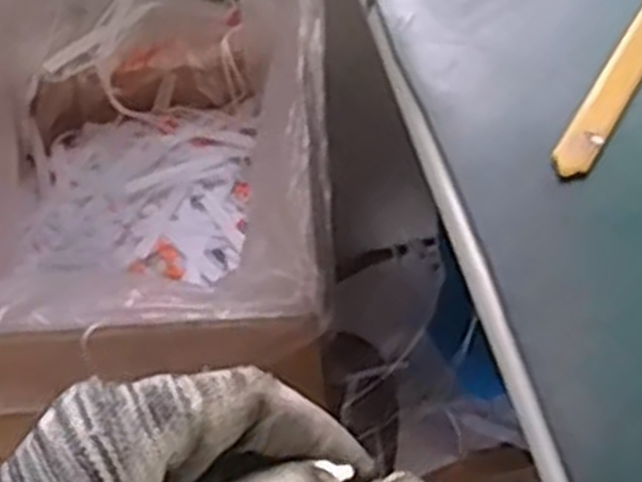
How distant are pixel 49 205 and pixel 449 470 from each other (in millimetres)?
509

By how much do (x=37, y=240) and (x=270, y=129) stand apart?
32.6 centimetres

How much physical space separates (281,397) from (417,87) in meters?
0.211

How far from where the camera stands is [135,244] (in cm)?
101.0

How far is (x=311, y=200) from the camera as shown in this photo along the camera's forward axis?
777 mm

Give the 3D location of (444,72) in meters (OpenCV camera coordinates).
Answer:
(0.055, -0.075, 0.452)

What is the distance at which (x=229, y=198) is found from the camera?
3.387 feet

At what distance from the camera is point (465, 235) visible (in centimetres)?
42.1

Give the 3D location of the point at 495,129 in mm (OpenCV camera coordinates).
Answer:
(76, -48, 437)

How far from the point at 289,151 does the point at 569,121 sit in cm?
38.9

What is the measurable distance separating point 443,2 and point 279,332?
333 mm

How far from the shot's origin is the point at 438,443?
42.98 inches

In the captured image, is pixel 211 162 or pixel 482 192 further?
pixel 211 162

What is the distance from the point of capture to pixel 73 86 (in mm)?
1040

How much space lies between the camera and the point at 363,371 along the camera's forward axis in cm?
113.6

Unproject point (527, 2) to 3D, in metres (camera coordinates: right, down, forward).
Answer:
(0.095, -0.109, 0.464)

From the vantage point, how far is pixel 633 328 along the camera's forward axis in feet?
1.316

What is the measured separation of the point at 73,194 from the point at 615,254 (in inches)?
29.56

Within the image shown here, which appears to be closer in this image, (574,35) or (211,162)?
(574,35)

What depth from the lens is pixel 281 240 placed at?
770 millimetres
